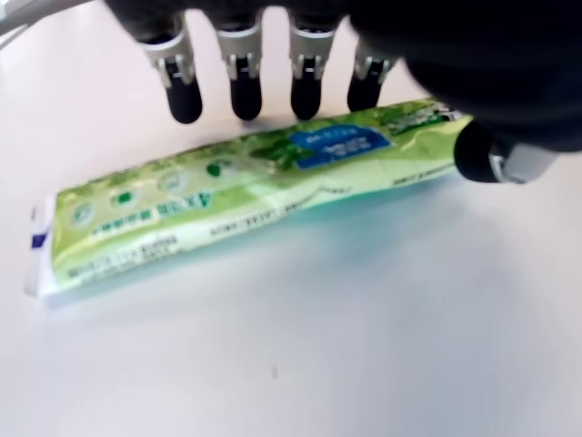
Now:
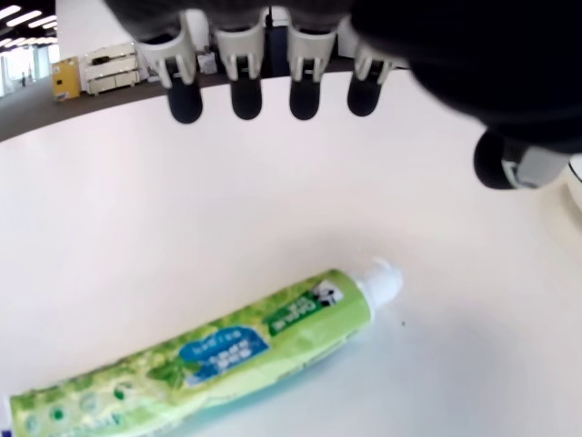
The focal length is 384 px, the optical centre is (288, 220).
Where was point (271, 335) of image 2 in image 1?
[392, 134]
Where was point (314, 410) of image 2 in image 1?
[421, 230]
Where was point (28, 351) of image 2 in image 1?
[89, 156]
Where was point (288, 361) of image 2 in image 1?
[408, 164]
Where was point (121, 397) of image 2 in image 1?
[216, 173]
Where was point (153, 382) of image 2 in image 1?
[258, 161]
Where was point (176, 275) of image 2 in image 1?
[273, 94]
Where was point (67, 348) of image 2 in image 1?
[140, 149]
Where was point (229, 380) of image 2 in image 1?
[348, 167]
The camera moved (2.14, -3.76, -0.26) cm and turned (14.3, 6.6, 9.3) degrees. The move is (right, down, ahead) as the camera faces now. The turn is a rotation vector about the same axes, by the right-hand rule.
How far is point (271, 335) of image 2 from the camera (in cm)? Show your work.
Match in image 1: (392, 134)
Lens distortion: small
Without the rotation = (392, 134) rotated by (-14.3, -6.6, -9.3) degrees = (337, 220)
Parallax in y = 220 - 335 = -115 px
Pixels from centre = 220 - 220 = 0 px
Depth = (focal length · move down - pixels from centre · move ahead) / parallax = (384 · (-3.76) - 0 · (-0.26)) / (-115) = (-1443.84 - 0) / (-115) = -1443.84 / (-115) = 12.6 cm
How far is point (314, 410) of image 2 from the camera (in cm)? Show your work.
Match in image 1: (421, 230)
Lens distortion: too large to triangulate
Depth ≈ 11.4 cm
